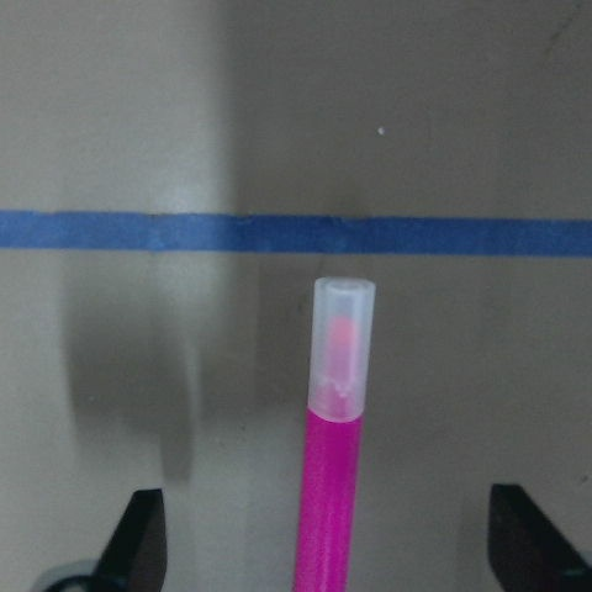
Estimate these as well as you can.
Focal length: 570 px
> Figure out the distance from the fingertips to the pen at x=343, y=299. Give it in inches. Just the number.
2.3
